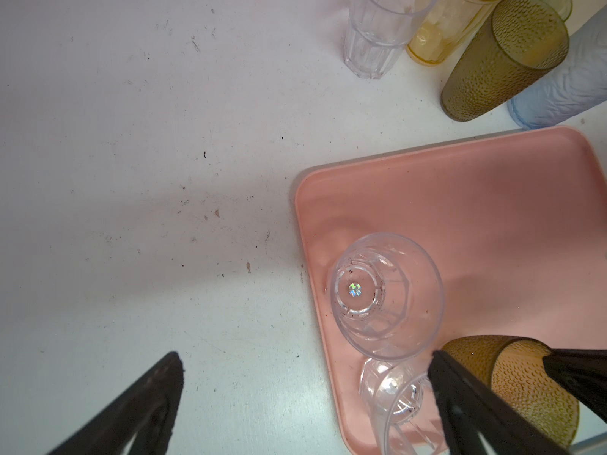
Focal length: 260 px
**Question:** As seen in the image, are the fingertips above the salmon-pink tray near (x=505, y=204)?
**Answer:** no

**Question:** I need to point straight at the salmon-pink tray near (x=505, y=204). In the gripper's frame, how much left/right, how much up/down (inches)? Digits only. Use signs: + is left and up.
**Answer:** (-9.3, -1.1)

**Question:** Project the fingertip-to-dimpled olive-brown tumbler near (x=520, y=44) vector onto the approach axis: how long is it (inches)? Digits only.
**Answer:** 9.2

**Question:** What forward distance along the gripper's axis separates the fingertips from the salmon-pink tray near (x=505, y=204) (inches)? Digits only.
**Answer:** 8.5

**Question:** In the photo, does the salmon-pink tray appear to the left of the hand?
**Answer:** no

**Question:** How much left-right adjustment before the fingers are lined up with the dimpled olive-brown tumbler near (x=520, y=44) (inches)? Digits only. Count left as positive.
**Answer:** -8.3

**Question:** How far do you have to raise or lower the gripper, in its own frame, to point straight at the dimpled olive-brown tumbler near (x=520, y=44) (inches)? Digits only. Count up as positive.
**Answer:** +4.8

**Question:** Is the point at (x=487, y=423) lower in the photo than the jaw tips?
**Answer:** yes

